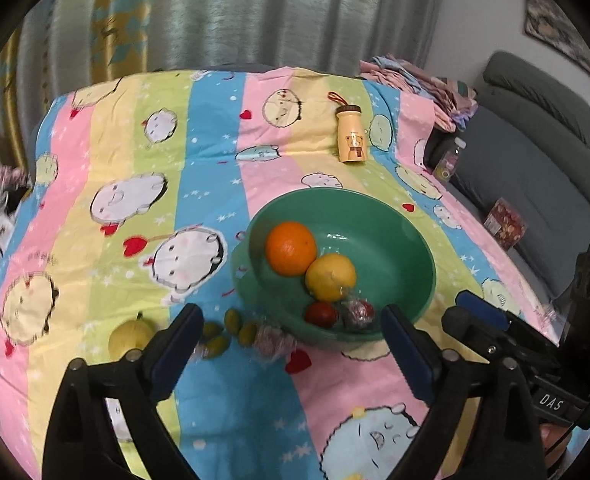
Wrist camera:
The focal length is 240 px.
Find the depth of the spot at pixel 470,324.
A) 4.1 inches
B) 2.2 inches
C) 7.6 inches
A
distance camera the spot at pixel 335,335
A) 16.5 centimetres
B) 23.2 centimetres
A
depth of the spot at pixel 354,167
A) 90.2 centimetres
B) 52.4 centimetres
B
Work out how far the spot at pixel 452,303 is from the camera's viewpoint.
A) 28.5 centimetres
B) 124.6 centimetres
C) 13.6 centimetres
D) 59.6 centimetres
A
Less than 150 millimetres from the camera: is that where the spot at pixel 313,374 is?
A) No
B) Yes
A
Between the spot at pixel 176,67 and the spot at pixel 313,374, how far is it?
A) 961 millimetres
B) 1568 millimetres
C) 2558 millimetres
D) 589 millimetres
A
